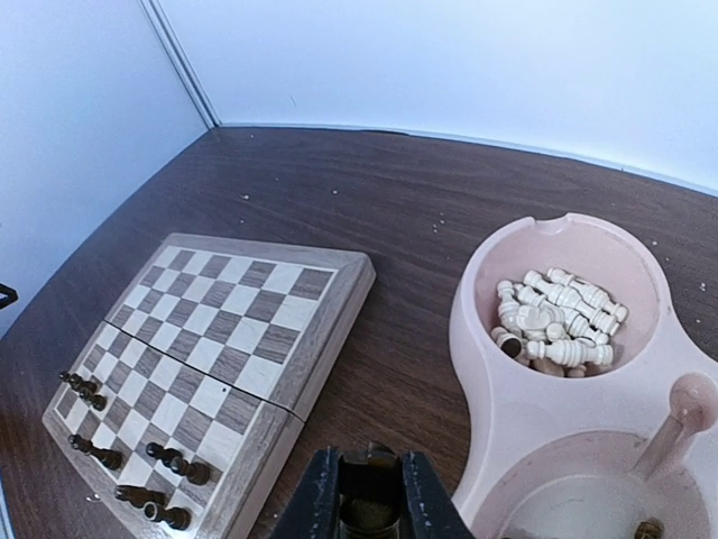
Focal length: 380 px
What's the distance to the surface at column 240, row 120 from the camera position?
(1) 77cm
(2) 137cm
(1)
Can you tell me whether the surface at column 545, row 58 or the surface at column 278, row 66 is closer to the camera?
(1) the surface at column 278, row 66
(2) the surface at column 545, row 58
(2)
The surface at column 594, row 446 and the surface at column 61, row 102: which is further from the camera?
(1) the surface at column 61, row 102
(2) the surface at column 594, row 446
(1)
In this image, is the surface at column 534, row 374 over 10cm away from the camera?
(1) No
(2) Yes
(2)
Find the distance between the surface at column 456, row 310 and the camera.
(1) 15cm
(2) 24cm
(2)
